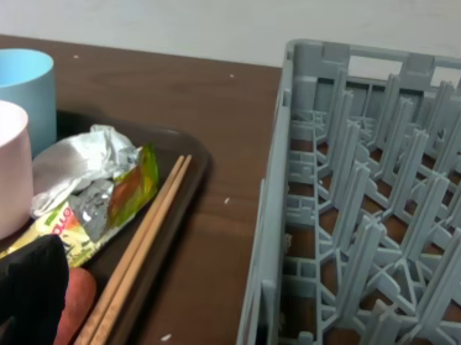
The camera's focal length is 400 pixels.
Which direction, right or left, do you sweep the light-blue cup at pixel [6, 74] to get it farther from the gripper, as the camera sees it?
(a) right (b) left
(b)

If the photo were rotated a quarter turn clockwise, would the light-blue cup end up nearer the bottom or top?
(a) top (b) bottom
(a)

